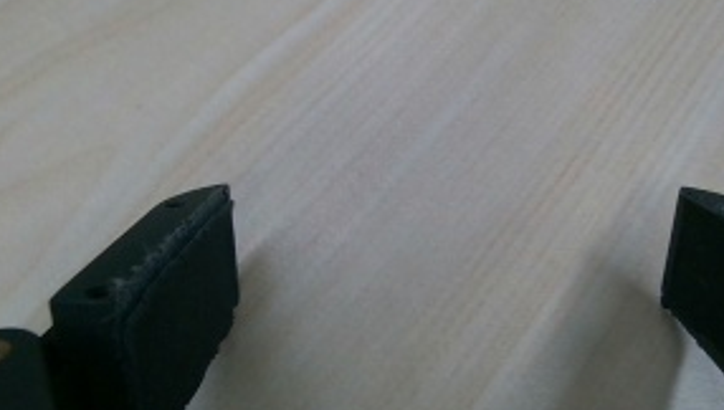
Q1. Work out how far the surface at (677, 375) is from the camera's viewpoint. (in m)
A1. 0.096 m.

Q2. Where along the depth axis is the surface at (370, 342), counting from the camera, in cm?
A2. 10.2 cm.

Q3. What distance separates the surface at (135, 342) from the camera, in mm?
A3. 65 mm.

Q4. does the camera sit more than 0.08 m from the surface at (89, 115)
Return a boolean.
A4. True

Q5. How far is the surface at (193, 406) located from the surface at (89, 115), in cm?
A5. 6.8 cm.

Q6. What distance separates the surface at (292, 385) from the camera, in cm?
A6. 10.0 cm.

